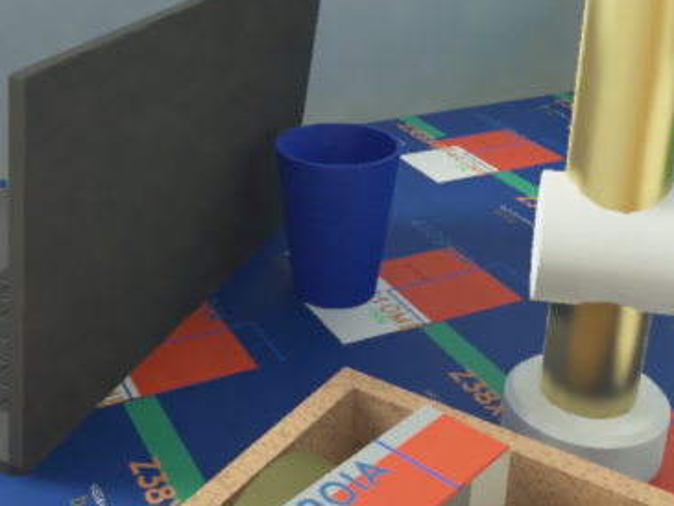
The picture puts the laptop @ <89, 233> at a depth of 466 mm.
The cup @ <337, 209> has a depth from the camera of 595 mm.
In camera coordinates, the point at <414, 361> has a depth of 586 mm.
Measured in 3D, the distance from the cup @ <337, 209> to the laptop @ <89, 233> is 176 mm.
The point at <571, 67> is at a depth of 1093 mm.
Between the point at <567, 359> and the point at <163, 270>, the nearer to the camera turns out to be the point at <567, 359>.
